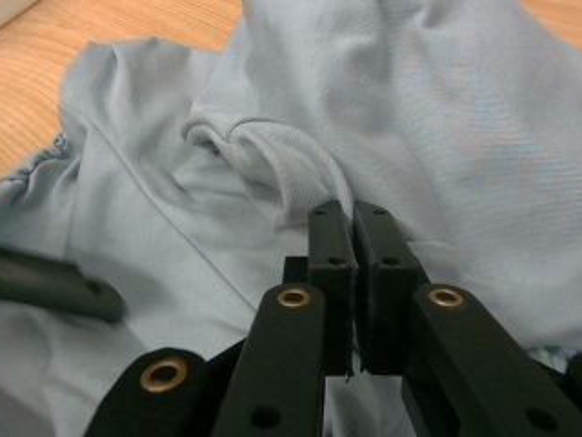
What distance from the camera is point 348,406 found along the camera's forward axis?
0.098 m

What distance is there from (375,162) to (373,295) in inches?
2.74

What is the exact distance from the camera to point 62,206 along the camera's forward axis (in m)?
0.191

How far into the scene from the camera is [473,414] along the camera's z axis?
51 mm

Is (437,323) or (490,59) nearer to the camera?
(437,323)

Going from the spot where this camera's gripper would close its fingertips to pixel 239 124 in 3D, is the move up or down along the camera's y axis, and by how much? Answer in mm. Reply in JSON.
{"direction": "up", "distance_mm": 44}

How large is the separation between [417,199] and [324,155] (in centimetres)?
3.5

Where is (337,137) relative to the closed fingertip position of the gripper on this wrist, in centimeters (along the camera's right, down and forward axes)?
(0.3, -3.8, 3.0)

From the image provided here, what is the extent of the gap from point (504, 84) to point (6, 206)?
8.93 inches

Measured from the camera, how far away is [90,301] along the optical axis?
0.328 ft

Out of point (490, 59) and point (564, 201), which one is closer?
point (564, 201)

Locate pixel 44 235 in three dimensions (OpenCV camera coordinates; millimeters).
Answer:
(-115, 8, 187)

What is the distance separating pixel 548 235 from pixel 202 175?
12.9 cm

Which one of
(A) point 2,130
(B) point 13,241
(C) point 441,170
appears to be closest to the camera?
(C) point 441,170

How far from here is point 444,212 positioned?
0.438 ft

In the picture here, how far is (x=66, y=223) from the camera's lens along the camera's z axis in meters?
0.186

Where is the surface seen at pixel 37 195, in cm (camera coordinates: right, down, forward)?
(-12.3, -1.1, 19.5)

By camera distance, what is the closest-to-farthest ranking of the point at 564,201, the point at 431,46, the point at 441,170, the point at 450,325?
the point at 450,325, the point at 564,201, the point at 441,170, the point at 431,46

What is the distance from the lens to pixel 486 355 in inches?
2.27

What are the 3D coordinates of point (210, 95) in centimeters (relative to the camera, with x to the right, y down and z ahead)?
(-3.6, -5.4, 17.6)

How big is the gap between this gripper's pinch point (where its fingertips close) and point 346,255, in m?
0.029

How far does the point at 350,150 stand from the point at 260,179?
3.5 cm

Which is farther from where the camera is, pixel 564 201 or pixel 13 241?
pixel 13 241

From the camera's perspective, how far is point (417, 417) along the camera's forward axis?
0.073 metres

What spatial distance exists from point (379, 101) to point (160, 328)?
12.1 centimetres

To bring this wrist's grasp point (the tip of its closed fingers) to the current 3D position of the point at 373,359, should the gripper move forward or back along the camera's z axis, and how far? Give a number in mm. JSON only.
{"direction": "back", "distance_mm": 31}

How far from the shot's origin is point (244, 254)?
0.147m
